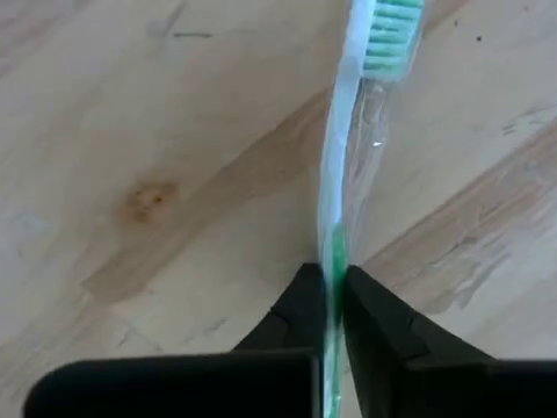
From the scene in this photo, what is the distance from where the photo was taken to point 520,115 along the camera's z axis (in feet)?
0.331

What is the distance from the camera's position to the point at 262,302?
110 mm

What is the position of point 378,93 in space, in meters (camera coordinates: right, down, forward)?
(0.026, -0.029, 0.095)

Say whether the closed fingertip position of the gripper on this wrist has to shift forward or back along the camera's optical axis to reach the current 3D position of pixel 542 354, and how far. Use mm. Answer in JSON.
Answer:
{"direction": "forward", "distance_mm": 21}

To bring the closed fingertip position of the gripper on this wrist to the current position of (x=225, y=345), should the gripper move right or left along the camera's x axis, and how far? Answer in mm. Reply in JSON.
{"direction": "left", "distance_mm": 32}

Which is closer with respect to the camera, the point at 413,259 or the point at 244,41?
the point at 244,41

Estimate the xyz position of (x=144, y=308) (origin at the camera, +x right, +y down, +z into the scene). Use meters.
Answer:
(-0.037, 0.028, 0.107)

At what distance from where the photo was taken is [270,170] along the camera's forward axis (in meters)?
0.098

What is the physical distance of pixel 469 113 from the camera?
0.099m

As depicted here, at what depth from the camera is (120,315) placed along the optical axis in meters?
0.107

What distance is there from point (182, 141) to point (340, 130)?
0.040 meters

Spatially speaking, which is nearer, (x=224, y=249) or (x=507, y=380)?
(x=507, y=380)

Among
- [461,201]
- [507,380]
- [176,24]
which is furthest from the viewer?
[461,201]

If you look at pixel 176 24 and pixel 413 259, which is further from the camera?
pixel 413 259

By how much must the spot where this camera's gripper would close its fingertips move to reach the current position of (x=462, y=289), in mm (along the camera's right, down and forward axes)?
(43, 6, 8)

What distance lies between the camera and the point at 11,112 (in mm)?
88

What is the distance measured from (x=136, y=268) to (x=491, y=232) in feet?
0.342

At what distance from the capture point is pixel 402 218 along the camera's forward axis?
107 millimetres

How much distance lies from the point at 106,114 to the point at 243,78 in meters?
0.033

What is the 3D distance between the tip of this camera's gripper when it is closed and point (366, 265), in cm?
1.1

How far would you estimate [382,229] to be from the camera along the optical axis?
4.22 inches

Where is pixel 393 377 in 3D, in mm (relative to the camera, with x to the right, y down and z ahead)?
(19, 28, 61)

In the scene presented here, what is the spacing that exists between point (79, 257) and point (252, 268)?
0.045 m

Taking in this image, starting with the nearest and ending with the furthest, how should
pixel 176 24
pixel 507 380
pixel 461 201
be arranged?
1. pixel 507 380
2. pixel 176 24
3. pixel 461 201

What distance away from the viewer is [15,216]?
95mm

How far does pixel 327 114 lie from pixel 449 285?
67 mm

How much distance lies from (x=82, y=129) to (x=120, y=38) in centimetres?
2.3
